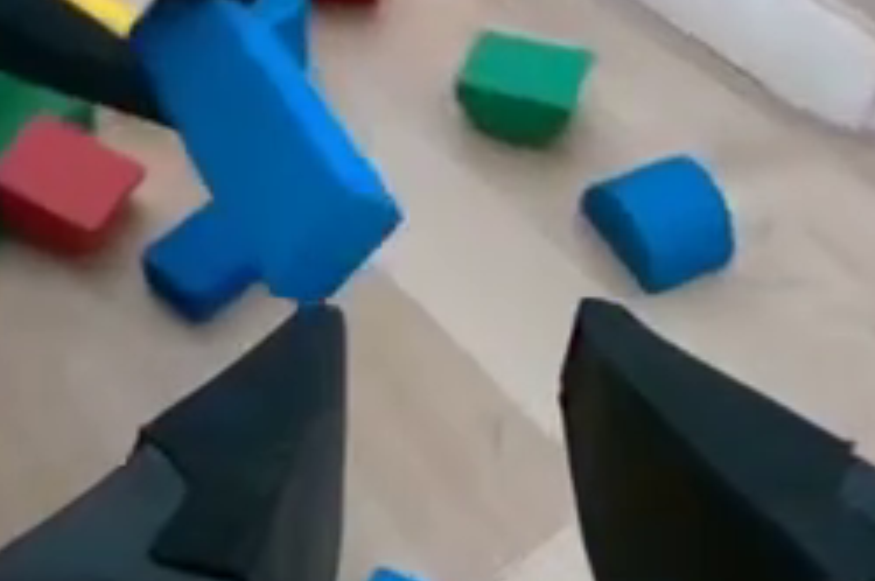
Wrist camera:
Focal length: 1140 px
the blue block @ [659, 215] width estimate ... 3.4 cm
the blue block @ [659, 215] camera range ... 32.4 cm
